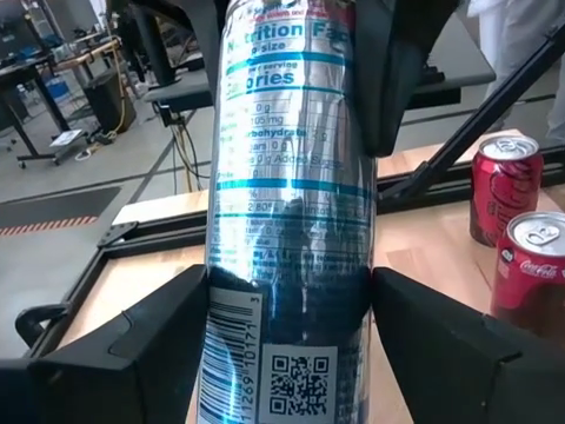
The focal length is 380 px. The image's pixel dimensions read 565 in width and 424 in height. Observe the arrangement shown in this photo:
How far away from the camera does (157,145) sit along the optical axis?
3.53m

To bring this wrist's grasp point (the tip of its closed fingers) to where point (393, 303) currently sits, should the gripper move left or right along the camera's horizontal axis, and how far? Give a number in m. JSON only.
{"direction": "right", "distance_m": 0.024}

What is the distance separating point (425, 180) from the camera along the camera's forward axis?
1.807 feet

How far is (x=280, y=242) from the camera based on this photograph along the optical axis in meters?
0.09

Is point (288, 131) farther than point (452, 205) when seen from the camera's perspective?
No

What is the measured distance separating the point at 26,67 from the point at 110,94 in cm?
79.0

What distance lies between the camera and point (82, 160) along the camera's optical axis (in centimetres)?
366.8

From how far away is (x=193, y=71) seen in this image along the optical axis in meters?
1.03

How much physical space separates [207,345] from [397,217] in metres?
0.50

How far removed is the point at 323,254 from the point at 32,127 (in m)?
5.29

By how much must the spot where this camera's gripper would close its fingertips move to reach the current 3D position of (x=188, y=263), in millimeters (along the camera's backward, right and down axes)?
(-470, -148, 59)

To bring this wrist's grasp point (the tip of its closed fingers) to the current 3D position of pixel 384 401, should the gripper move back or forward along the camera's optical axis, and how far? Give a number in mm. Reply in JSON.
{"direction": "forward", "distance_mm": 236}

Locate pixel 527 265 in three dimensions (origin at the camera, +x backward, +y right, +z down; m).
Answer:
(-0.302, 0.187, 0.041)

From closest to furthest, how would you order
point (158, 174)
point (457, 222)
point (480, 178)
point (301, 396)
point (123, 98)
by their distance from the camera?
1. point (301, 396)
2. point (480, 178)
3. point (457, 222)
4. point (158, 174)
5. point (123, 98)

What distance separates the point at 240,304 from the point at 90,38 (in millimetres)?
5243

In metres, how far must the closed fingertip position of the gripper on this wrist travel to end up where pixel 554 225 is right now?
0.29

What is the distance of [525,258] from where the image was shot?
303 millimetres

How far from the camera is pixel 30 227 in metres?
2.72

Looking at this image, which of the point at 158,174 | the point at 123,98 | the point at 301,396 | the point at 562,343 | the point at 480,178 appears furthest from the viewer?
the point at 123,98

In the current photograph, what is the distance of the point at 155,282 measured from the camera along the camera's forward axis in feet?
1.83

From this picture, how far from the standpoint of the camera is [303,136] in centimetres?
9.6

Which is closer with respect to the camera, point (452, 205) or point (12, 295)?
point (452, 205)

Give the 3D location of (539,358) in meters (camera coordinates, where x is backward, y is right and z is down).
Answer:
(-0.061, 0.039, 0.022)

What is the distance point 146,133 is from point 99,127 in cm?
69.2

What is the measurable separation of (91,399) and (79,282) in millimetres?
611

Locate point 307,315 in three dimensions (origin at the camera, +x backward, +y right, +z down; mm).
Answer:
(-93, 6, 25)

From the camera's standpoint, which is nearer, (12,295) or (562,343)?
(562,343)
